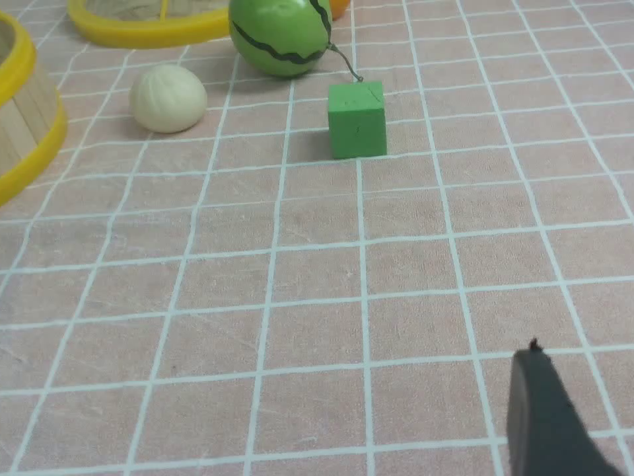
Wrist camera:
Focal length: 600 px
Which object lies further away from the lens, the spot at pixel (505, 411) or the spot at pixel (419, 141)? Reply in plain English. Between the spot at pixel (505, 411) and the spot at pixel (419, 141), the greater distance from the camera belongs to the spot at pixel (419, 141).
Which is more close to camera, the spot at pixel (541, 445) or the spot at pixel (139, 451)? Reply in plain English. Between the spot at pixel (139, 451) and the spot at pixel (541, 445), the nearer to the camera turns out to be the spot at pixel (541, 445).
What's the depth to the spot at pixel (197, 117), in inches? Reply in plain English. The camera sees the spot at pixel (197, 117) at a depth of 16.7 inches.
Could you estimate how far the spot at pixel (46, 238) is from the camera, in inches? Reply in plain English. The camera sees the spot at pixel (46, 238) at a depth of 14.1 inches.
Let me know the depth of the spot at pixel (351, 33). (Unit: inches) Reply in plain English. The depth of the spot at pixel (351, 33) is 20.1 inches.
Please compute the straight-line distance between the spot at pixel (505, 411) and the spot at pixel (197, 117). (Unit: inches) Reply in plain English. The actual distance between the spot at pixel (505, 411) and the spot at pixel (197, 117) is close to 11.4 inches.
